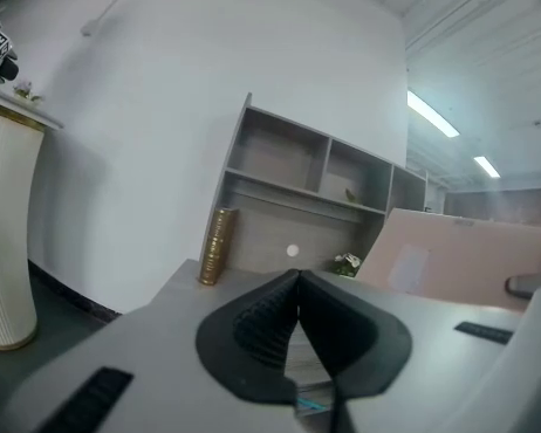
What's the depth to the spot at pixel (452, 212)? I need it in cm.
Roughly 371.7 cm.

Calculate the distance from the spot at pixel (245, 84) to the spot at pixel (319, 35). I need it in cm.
Estimated: 55.1 cm.

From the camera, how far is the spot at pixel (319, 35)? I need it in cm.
62.1 cm or so.

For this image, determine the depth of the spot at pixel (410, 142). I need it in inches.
Around 107.7 in.

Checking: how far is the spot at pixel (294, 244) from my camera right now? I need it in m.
0.690 m.

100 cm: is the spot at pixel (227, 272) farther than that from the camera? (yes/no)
no

